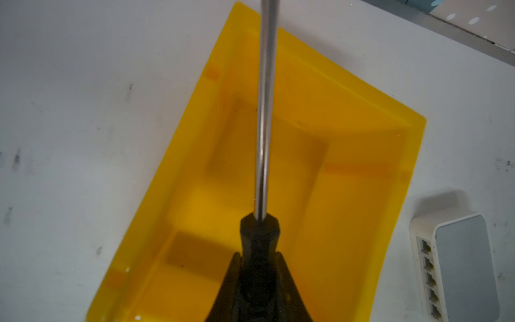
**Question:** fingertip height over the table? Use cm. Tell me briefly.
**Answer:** The fingertips are 6 cm off the table.

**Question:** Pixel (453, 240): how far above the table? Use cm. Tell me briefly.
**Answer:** Relative to the table, the height of pixel (453, 240) is 2 cm.

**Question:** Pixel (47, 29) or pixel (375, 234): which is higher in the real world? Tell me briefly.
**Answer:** Of pixel (47, 29) and pixel (375, 234), pixel (375, 234) is higher.

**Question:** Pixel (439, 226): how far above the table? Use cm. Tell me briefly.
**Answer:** Relative to the table, the height of pixel (439, 226) is 2 cm.

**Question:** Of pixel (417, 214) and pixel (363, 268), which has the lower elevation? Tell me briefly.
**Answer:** Of pixel (417, 214) and pixel (363, 268), pixel (417, 214) is lower.

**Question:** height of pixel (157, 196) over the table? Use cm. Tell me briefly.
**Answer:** Measured up from the table, pixel (157, 196) is at 8 cm.

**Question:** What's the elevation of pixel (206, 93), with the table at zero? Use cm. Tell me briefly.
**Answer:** Relative to the table, the height of pixel (206, 93) is 8 cm.

